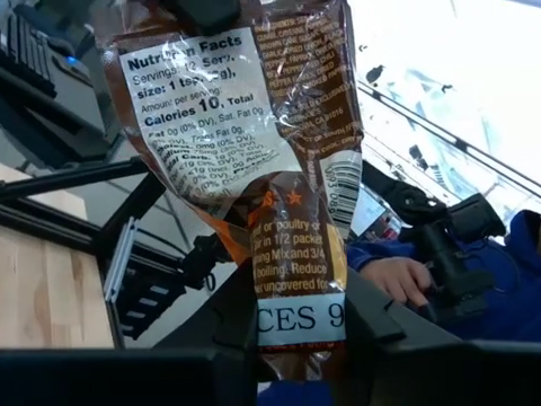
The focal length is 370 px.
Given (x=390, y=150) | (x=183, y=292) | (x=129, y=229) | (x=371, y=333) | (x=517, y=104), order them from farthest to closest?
(x=390, y=150) → (x=517, y=104) → (x=183, y=292) → (x=129, y=229) → (x=371, y=333)

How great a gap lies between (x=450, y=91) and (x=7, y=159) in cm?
391.9

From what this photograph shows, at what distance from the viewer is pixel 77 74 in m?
1.217

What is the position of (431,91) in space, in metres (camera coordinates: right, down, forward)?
(1.731, -1.200, 4.035)

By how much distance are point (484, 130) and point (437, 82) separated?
26.73 inches

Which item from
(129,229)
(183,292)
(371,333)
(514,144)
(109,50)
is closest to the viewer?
(371,333)

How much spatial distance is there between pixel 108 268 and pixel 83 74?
0.937 metres

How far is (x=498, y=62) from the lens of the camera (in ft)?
10.794

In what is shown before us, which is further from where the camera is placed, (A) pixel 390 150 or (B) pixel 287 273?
(A) pixel 390 150

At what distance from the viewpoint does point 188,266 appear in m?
0.839

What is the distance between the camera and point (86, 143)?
1.587 meters

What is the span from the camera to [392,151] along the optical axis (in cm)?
438.7

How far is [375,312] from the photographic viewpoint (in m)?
0.071

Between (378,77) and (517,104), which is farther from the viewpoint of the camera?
(378,77)

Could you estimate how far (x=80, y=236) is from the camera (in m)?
0.653

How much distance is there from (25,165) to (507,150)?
13.506ft

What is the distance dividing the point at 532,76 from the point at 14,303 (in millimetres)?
3841

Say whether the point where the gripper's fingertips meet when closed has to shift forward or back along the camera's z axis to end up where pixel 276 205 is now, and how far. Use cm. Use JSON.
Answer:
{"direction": "back", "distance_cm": 2.4}

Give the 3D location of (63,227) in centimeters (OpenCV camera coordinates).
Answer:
(-37.5, 4.4, 63.9)

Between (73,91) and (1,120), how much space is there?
0.733 meters

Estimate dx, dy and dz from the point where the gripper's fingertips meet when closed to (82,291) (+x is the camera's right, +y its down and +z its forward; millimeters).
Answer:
(-309, 123, 463)

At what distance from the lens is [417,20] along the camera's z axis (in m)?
3.702

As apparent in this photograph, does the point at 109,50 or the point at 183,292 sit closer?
the point at 109,50

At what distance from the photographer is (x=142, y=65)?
3.74 inches

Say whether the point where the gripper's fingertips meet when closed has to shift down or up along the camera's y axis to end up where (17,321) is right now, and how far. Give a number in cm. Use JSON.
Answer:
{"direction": "down", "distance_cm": 13.2}

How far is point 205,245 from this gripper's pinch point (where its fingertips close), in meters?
0.736

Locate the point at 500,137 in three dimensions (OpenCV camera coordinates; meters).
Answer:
(2.284, -0.654, 3.728)
